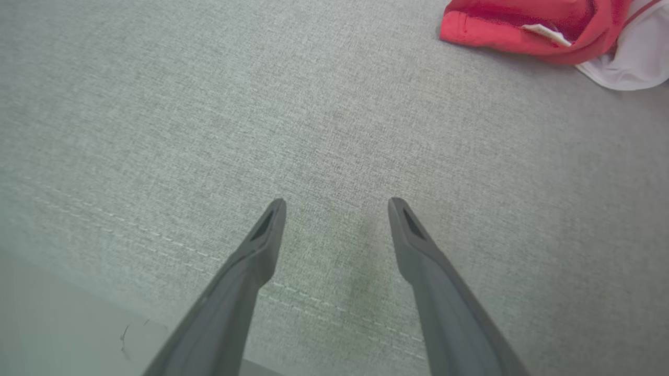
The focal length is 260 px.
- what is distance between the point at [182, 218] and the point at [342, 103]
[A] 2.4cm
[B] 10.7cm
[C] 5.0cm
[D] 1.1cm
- [B]
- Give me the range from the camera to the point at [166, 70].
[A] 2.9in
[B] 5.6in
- [B]
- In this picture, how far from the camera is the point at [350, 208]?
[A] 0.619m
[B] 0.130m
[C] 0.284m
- [B]
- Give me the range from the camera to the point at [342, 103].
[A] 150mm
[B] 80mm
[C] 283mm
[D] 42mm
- [A]
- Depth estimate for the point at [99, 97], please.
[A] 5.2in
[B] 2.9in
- [A]
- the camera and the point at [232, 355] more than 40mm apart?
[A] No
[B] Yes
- [B]
